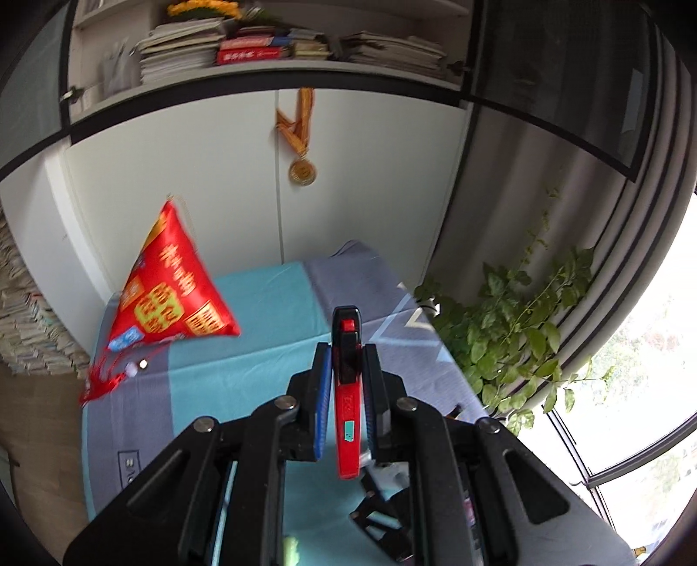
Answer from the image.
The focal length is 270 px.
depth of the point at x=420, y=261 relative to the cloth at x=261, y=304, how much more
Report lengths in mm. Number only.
551

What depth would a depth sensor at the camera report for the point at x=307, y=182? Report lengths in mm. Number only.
573

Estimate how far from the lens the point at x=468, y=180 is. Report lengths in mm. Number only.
755

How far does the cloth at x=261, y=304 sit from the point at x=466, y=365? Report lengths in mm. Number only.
469

